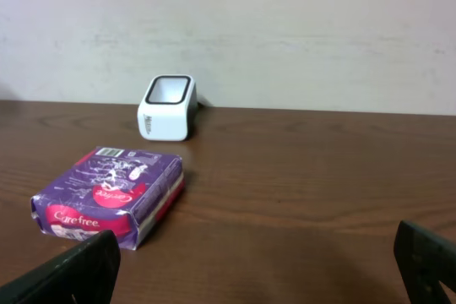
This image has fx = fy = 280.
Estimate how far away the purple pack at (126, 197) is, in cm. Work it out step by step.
Actual span ≈ 13.0 cm
Endpoints: (50, 184), (169, 205)
Span in pixels = √((169 - 50)² + (205 - 184)²) = 121 px
Distance from the camera = focal length · actual span / span in pixels = 280 · 13.0 / 121 = 30.1 cm
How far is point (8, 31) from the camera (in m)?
0.585
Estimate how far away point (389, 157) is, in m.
0.439
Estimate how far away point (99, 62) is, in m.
0.597
